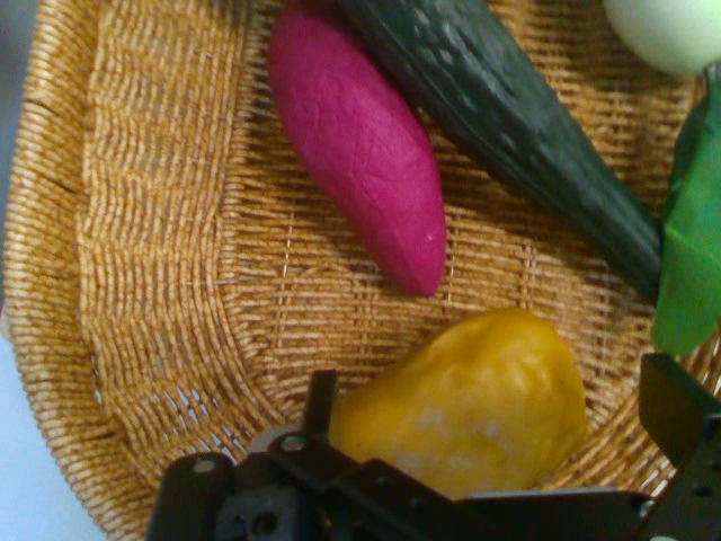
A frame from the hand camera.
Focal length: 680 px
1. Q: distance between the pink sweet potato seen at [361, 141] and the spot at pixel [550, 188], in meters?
Around 0.063 m.
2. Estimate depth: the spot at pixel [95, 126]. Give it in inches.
Maybe 8.5 in.
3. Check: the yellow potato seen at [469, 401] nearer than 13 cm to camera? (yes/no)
no
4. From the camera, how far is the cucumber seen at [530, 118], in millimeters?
208 mm, roughly.
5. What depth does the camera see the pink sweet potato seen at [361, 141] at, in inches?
Estimated at 8.2 in.
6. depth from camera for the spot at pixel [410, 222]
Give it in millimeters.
I'd say 220 mm.
